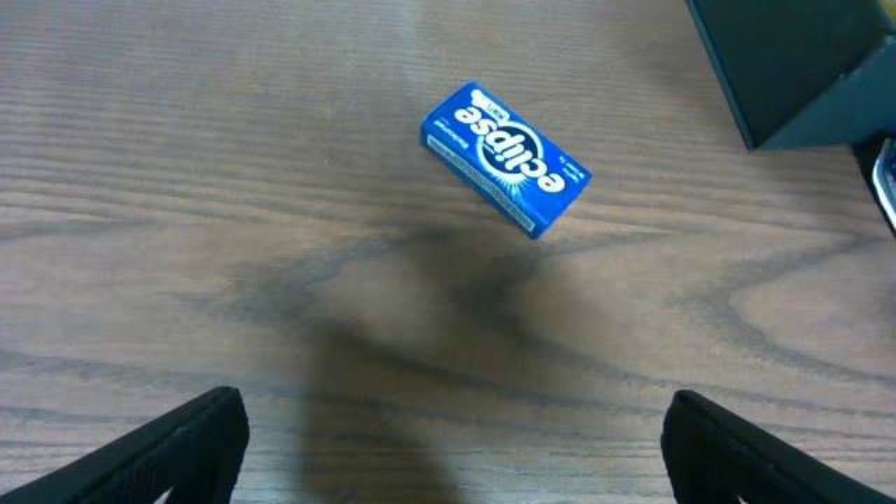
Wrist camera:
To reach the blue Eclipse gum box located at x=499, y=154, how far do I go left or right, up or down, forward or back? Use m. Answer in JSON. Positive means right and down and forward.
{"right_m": 0.022, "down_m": -0.021, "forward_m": 0.137}
